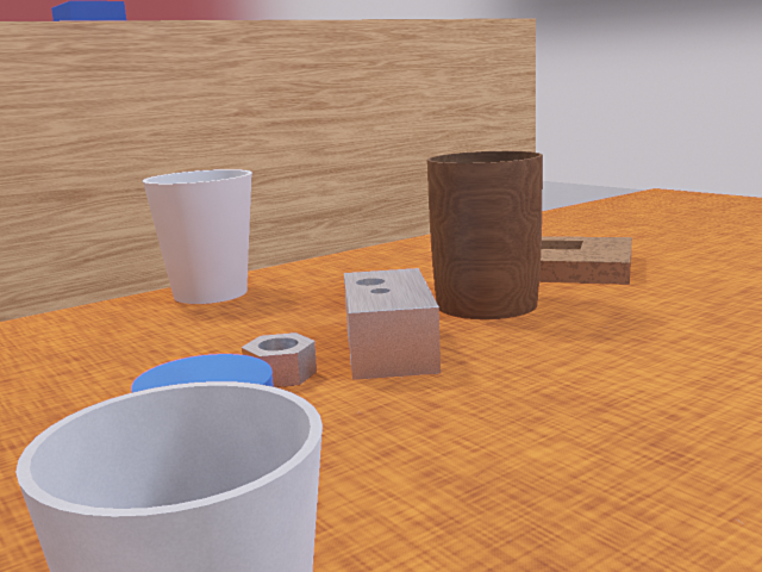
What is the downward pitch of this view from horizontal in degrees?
15
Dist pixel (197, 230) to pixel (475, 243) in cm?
22.6
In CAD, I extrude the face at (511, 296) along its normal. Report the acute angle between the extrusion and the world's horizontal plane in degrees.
4
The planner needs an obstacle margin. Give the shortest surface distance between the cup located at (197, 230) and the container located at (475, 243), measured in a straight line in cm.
15.4
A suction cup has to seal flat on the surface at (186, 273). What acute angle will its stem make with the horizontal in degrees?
8
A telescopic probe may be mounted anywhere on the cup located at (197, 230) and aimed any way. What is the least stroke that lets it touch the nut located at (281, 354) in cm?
16.6
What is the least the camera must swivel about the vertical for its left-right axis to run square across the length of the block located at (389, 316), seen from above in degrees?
3
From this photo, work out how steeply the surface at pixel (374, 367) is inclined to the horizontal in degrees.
90
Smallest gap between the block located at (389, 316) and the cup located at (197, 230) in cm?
13.5
